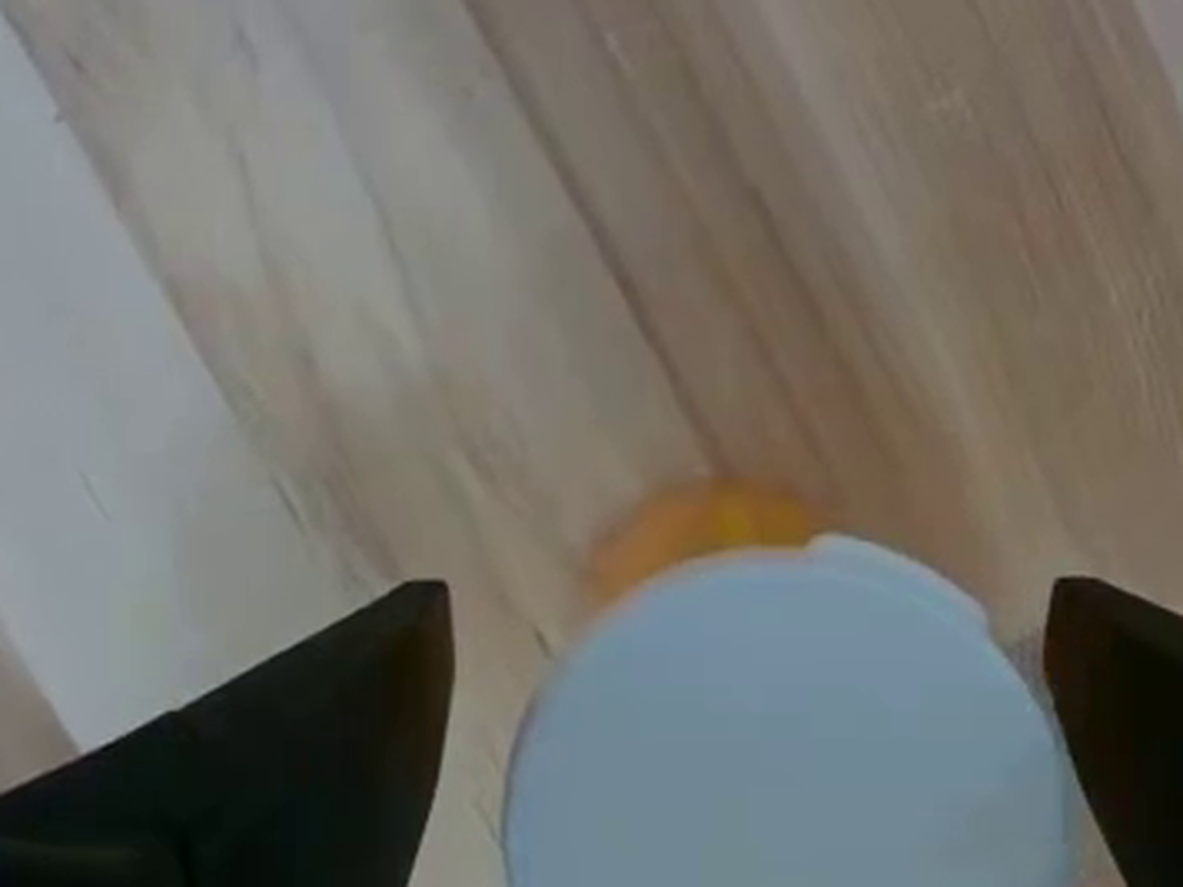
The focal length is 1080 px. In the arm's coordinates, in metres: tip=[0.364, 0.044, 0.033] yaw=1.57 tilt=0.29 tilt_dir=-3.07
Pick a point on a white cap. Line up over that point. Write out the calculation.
White cap: pixel (792, 862)
Spot straight below the gripper: (762, 631)
Gap right in the picture: about 0.000 m
Gap up in the picture: about -0.012 m
Picture right, in the arm's axes = (cos(yaw), sin(yaw)) = (cos(1.57), sin(1.57)) = (0.001, 1.000)
Picture up, in the arm's axes = (-sin(yaw), cos(yaw)) = (-1.000, 0.001)
Move = gap right * picture right + gap up * picture up = 0.000 * (0.001, 1.000) + (-0.012) * (-1.000, 0.001) = (0.012, 0.000) m
Target = tip + move = (0.364, 0.044) + (0.012, 0.000) = (0.376, 0.044) m
Length of the move = sqrt(0.012^2 + 0.000^2) = 0.012 m
Lined up before moving (within 0.02 m)? 0.012 < 0.02, so yes
